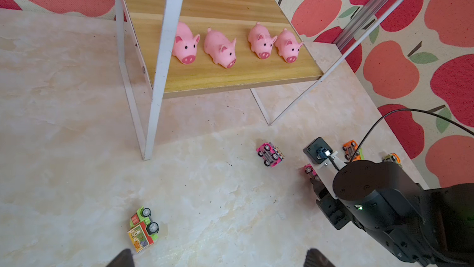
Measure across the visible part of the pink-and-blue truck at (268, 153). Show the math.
True size ≈ 4.8 cm
Opposite edges: (262, 144), (276, 164)
Size in pixels = √((276 - 262)² + (164 - 144)²) = 24 px
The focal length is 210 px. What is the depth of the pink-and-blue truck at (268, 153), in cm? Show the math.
Depth = focal length · true size / size in pixels = 210 · 4.8 / 24 = 42.0 cm
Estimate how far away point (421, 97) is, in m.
0.638
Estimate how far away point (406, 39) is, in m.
0.650
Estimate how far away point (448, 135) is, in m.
0.596
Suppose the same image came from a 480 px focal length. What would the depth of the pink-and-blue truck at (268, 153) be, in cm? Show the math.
Depth = focal length · true size / size in pixels = 480 · 4.8 / 24 = 96.0 cm
